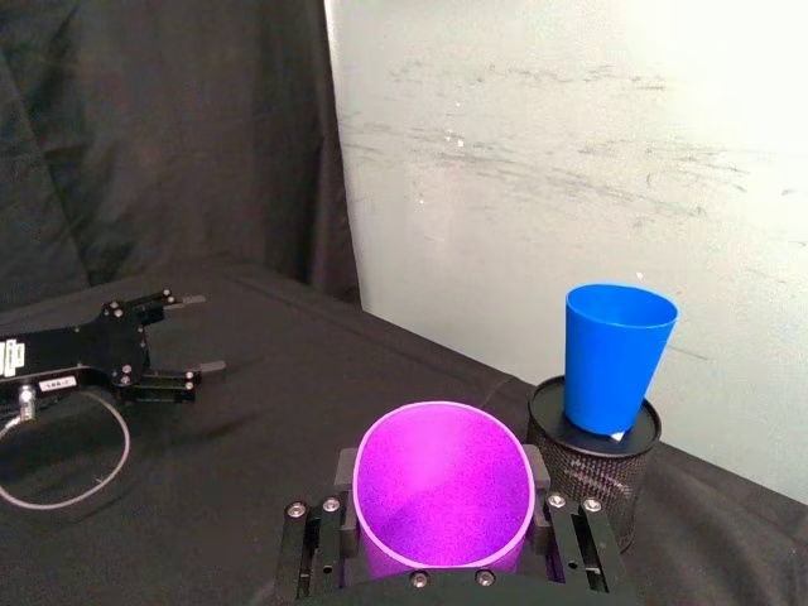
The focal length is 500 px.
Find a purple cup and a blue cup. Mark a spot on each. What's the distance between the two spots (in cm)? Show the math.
Purple cup: pixel (445, 495), depth ≈ 16.9 cm
Blue cup: pixel (626, 360), depth ≈ 28.1 cm
Offset across the image ≈ 11.7 cm
Depth offset = 28.1 - 16.9 = 11.2 cm
Distance = √(offset across the image² + depth offset²) = √(11.7² + 11.2²) = 16.2 cm
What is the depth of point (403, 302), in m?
1.052
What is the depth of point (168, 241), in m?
0.822
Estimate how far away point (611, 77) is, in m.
0.619
